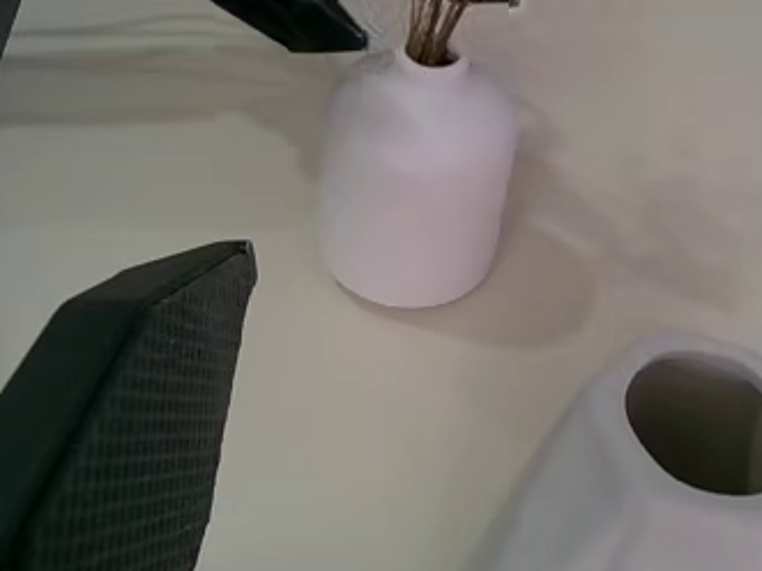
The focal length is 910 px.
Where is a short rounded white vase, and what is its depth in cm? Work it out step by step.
Pixel: (420, 139)
Endpoints: (323, 171), (506, 191)
Size in the image = √((506 − 323)² + (191 − 171)²) = 184 px
Physical size ≈ 6.7 cm
Depth = focal length × physical size ÷ size in the image = 910 × 6.7 ÷ 184 = 33.1 cm
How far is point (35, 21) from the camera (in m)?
0.467
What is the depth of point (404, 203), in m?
0.318
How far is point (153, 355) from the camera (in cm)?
7.4
